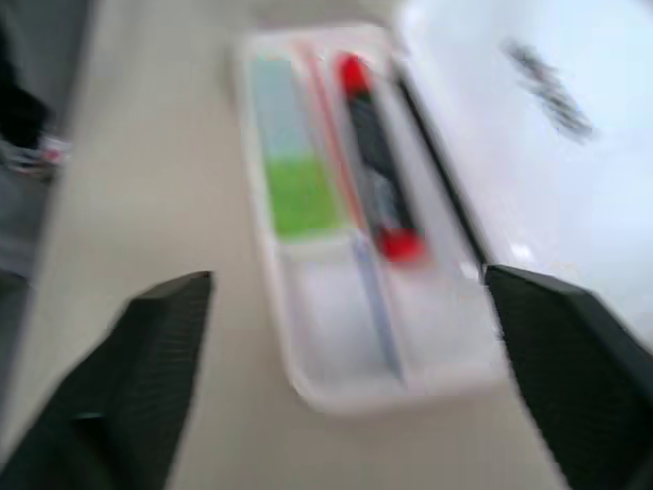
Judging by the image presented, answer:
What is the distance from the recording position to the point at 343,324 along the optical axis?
165mm

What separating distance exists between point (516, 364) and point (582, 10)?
0.460 ft

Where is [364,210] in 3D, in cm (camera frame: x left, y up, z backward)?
(-1.7, 1.5, -18.5)

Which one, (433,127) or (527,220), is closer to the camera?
(527,220)

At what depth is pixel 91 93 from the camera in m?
0.230

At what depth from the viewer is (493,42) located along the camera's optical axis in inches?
7.20

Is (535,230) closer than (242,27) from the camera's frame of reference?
Yes

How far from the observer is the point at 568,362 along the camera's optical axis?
0.071 metres

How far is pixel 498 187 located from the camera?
7.04 inches

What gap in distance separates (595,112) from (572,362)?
0.117 m

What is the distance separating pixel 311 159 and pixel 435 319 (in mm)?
93

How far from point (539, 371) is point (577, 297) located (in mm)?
16

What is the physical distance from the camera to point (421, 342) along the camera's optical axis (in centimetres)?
16.1

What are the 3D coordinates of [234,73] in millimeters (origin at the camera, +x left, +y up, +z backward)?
(54, 100, -240)

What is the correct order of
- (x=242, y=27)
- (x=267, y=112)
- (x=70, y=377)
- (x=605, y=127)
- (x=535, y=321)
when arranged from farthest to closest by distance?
(x=242, y=27) → (x=267, y=112) → (x=605, y=127) → (x=535, y=321) → (x=70, y=377)

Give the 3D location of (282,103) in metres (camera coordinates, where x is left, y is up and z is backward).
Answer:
(0.023, 0.075, -0.217)

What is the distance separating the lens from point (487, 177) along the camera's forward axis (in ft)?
0.601

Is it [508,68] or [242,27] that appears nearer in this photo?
[508,68]

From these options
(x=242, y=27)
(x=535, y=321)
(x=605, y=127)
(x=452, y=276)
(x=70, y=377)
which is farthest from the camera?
(x=242, y=27)

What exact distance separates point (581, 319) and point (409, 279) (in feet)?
0.351

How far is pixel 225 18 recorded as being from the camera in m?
0.265

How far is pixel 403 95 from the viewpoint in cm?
22.0

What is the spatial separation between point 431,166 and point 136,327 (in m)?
0.166
